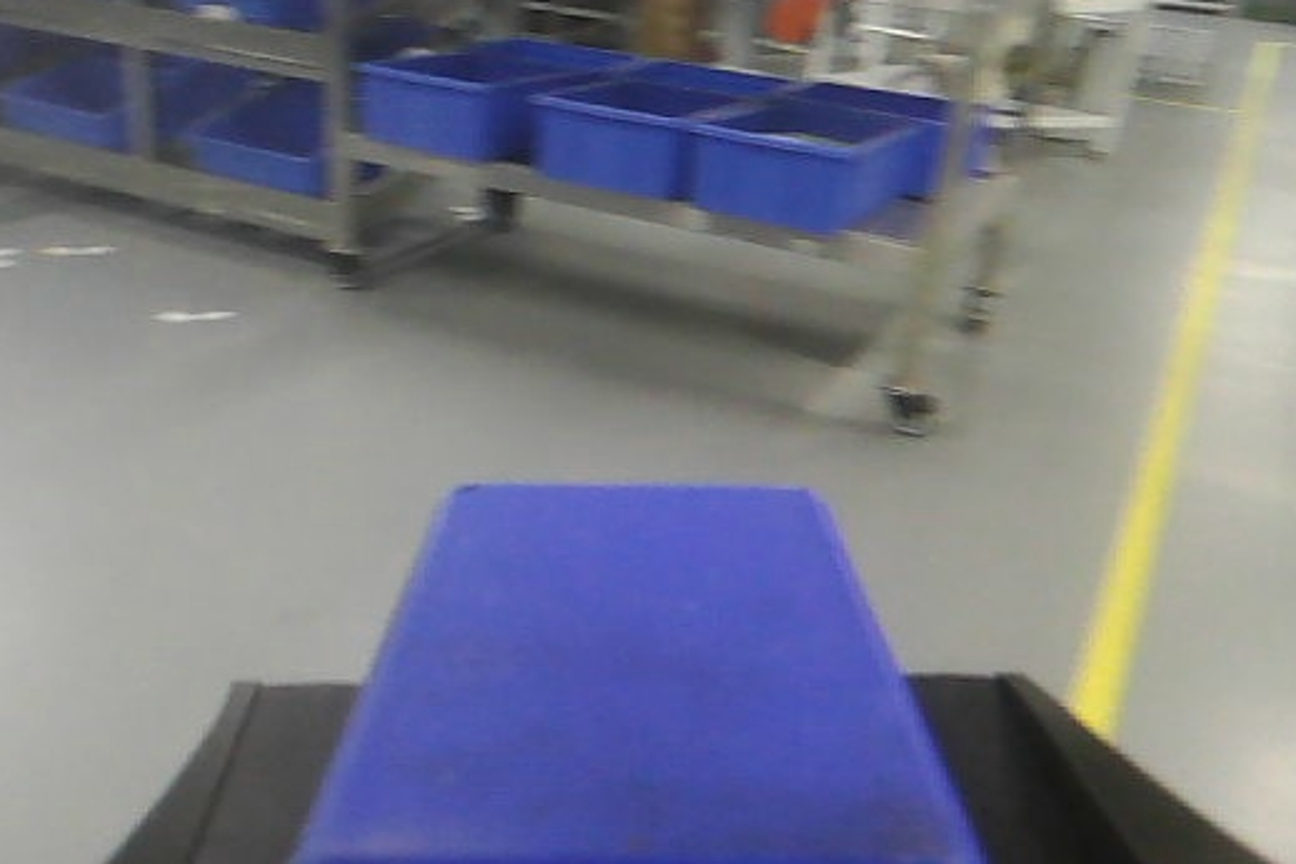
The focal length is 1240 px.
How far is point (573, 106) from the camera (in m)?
2.442
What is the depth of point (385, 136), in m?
2.791
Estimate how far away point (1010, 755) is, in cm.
10.1
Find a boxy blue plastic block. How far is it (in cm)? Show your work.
Position in the image: (638, 817)
Endpoints: (328, 776), (945, 776)
Size in pixels = 945 - 328 = 617 px
Real size ≈ 3.9 cm
Distance = focal length · real size / size in pixels = 1240 · 3.9 / 617 = 7.8 cm
